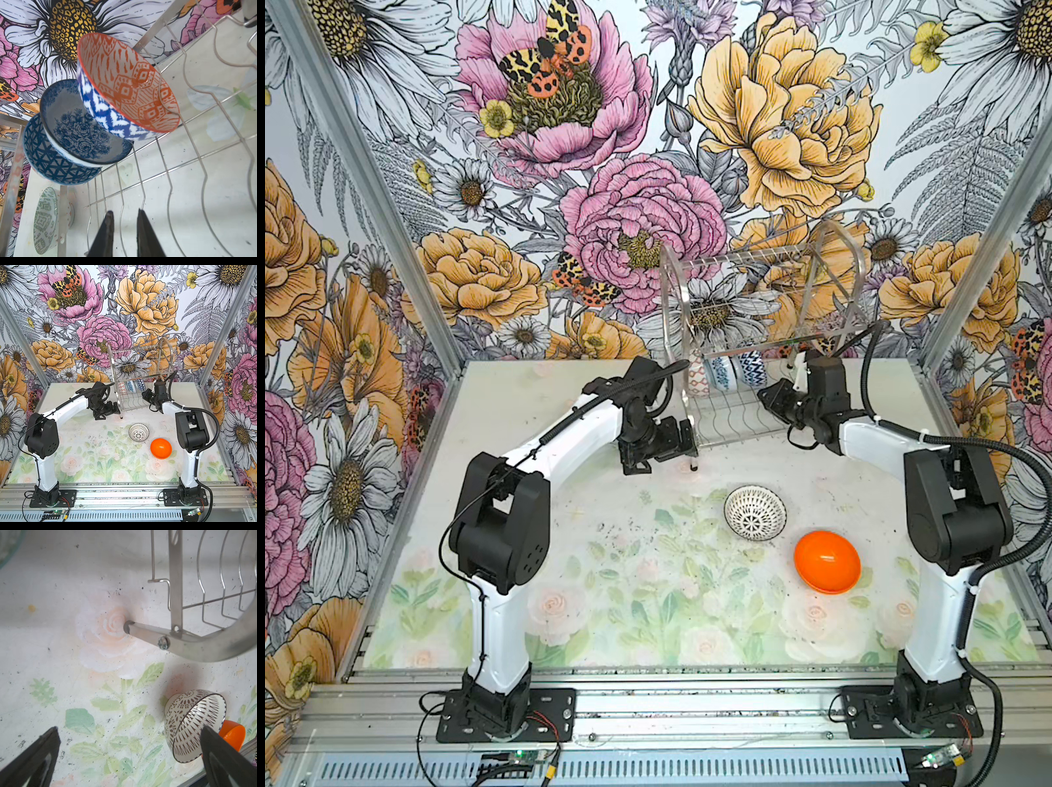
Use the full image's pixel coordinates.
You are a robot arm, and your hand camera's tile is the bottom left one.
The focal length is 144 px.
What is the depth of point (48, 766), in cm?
7.9
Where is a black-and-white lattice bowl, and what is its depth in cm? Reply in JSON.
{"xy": [192, 723], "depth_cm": 26.9}
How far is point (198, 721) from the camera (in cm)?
26.8
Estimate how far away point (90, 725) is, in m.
0.199
